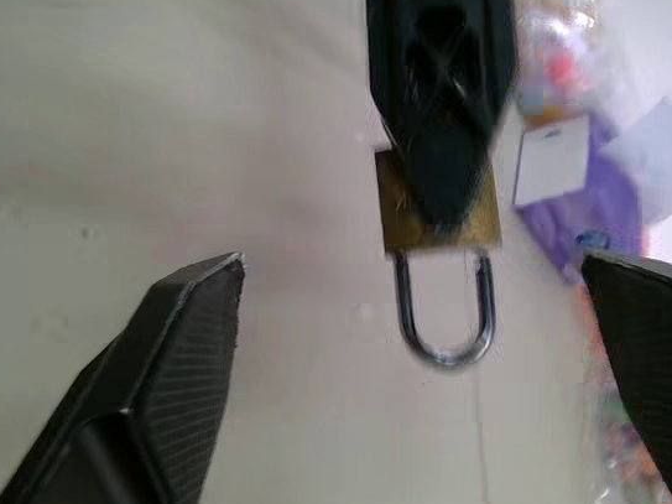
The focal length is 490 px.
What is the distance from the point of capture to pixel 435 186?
9.3 centimetres

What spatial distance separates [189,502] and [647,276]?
0.078m

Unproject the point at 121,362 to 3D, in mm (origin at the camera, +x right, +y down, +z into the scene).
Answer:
(-27, 14, 62)

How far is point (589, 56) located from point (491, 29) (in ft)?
1.552

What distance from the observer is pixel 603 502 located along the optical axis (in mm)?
358

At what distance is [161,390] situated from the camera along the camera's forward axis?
6.2cm

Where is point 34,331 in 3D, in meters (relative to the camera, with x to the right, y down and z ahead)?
(-0.079, 0.021, 0.127)

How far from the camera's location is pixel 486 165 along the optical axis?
3.66 inches

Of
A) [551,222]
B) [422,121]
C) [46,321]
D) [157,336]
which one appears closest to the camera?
[157,336]

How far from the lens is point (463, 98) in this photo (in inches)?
3.42

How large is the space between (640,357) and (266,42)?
20.1 centimetres

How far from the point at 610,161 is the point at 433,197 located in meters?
0.338

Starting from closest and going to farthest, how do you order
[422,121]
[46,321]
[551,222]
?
[422,121] < [46,321] < [551,222]

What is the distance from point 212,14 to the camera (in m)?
0.204

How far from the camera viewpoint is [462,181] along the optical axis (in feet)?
0.302

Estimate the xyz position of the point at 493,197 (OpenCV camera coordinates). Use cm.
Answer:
(3.3, -1.1, 10.2)

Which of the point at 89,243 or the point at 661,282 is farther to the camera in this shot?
the point at 89,243

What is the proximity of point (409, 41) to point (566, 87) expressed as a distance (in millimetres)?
380

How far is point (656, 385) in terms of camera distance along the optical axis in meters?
0.076

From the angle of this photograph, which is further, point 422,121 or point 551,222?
point 551,222

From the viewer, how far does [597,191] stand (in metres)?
0.353

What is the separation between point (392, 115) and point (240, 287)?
46 mm

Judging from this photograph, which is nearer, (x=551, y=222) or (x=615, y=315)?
(x=615, y=315)
